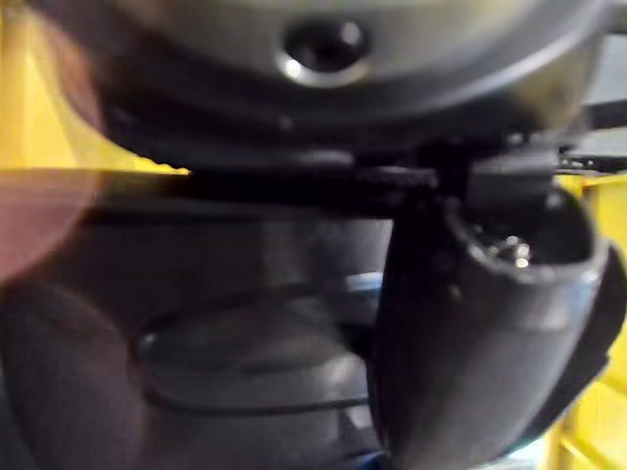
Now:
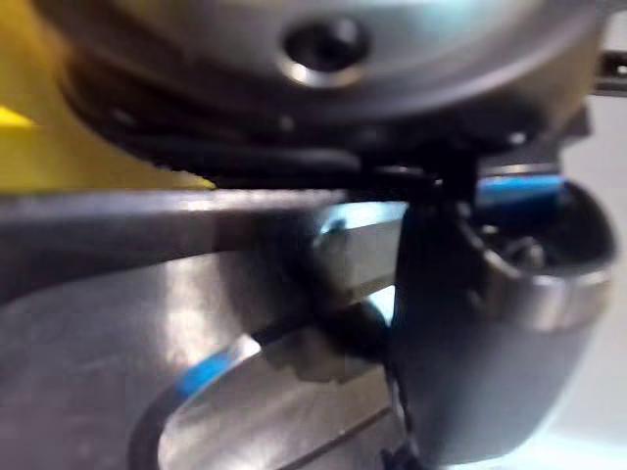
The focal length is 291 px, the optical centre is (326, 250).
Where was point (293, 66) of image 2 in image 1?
moved
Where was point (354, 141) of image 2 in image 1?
on the gripper
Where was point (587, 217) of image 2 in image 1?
on the gripper
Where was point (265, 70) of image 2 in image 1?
on the gripper
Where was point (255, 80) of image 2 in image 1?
on the gripper
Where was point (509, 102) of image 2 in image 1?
on the gripper
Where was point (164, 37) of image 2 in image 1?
on the gripper
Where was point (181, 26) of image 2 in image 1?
on the gripper
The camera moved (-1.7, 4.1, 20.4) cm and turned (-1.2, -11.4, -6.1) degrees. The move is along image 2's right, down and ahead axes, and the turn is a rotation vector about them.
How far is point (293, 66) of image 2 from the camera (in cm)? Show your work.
In image 1: it moved, so can't triangulate
Estimated depth ≈ 4.3 cm
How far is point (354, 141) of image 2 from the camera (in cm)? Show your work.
In image 1: it moves with the camera, so can't triangulate
Estimated depth ≈ 5.2 cm
